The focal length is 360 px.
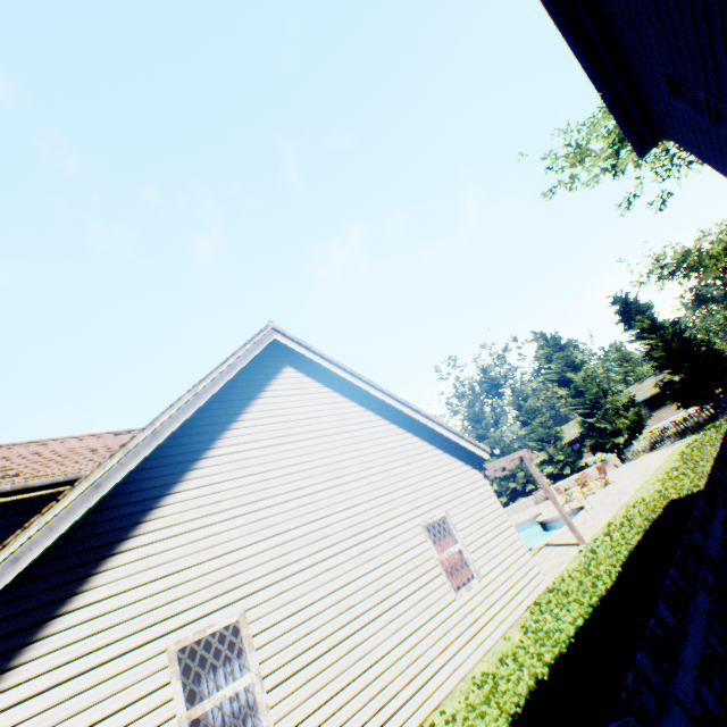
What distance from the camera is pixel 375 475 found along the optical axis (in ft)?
26.7

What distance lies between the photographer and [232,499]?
6137 mm

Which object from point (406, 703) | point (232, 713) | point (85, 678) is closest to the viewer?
point (85, 678)

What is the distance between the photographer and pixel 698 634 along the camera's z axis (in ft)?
8.30

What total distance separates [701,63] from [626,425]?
32640 mm

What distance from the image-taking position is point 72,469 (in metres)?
6.07

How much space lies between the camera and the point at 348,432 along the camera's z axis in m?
8.49

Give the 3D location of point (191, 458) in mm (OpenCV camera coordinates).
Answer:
(-2929, 1615, 6188)

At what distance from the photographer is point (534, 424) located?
1394 inches

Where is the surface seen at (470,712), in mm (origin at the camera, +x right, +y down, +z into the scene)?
(1490, 4850, 5047)

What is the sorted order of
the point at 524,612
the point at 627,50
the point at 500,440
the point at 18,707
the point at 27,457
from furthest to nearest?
the point at 500,440 > the point at 524,612 > the point at 27,457 > the point at 627,50 > the point at 18,707

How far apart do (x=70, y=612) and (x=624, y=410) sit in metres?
37.9

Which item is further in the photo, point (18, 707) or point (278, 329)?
point (278, 329)

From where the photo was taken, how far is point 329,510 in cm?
700

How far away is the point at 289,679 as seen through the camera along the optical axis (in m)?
5.06

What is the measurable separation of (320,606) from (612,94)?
9545 mm

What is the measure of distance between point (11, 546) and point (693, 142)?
11.5 m

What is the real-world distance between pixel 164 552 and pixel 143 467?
1.34m

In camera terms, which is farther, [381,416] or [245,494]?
[381,416]

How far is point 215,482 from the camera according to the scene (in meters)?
6.16

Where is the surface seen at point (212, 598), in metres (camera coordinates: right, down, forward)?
(-2.14, 3.33, 5.16)

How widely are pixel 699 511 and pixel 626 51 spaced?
6.25 meters
